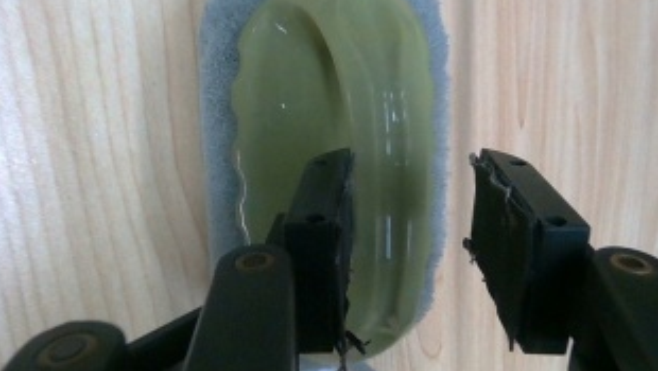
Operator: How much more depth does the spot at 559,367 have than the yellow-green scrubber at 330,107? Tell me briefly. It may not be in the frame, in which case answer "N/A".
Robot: Roughly 19.2 centimeters.
